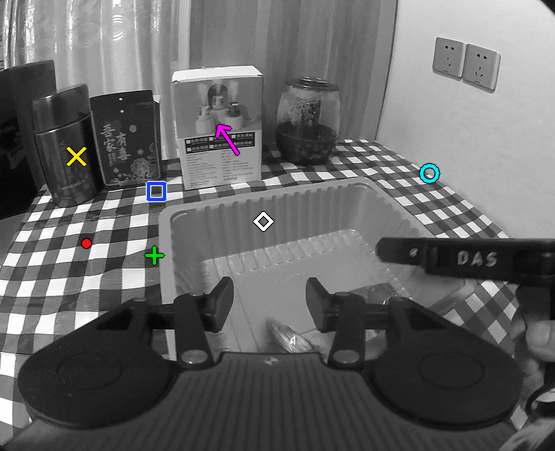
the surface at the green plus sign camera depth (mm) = 294
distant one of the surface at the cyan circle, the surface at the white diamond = surface at the cyan circle
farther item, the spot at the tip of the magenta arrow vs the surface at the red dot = spot at the tip of the magenta arrow
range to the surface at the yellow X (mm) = 328
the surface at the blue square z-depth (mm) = 407
